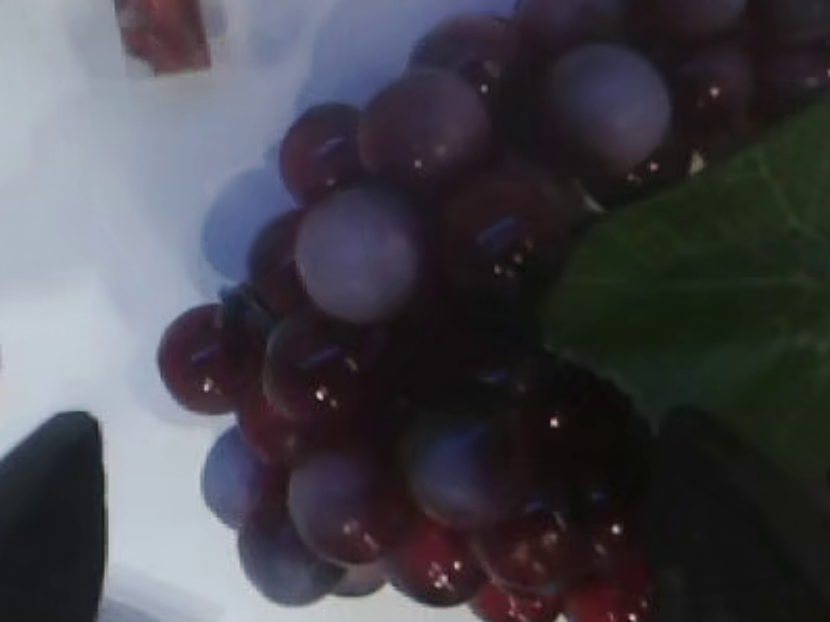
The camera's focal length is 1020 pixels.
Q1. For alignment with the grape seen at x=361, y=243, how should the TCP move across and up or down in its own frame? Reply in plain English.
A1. The sideways and vertical offset from the gripper's axis to the grape seen at x=361, y=243 is 0.002 metres left and 0.022 metres up.

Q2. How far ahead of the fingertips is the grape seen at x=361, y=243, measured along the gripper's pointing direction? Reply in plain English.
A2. The along-axis distance from the fingertips to the grape seen at x=361, y=243 works out to 0.020 metres.

